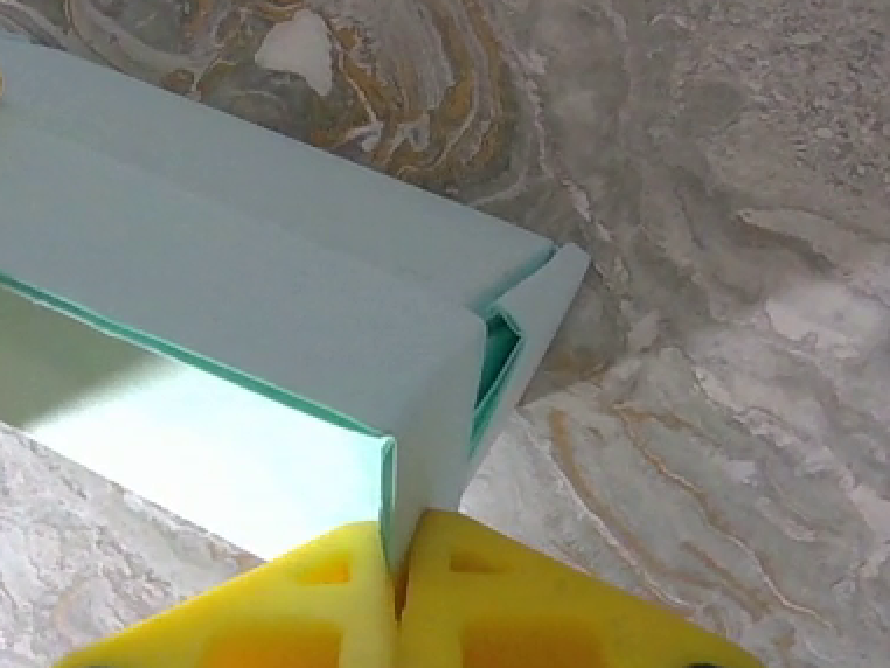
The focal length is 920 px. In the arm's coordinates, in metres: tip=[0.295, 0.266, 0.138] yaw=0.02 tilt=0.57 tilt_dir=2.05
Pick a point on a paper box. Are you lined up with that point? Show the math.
Paper box: pixel (274, 337)
Going straight down, the gripper lands at: (538, 406)
Error right in the image ≈ -0.009 m
Error up in the image ≈ 0.024 m
Image right, in the arm's axes = (cos(yaw), sin(yaw)) = (cos(0.02), sin(0.02)) = (1.000, 0.020)
Image up, in the arm's axes = (-sin(yaw), cos(yaw)) = (-0.020, 1.000)
Move = error right × image right + error up × image up = -0.009 × (1.000, 0.020) + 0.024 × (-0.020, 1.000) = (-0.009, 0.024) m
New position = tip + move = (0.295, 0.266) + (-0.009, 0.024) = (0.286, 0.290) m
Distance to move = √((-0.009)² + 0.024²) = 0.026 m
Lined up (within 0.02 m)? 0.026 ≥ 0.02, so no
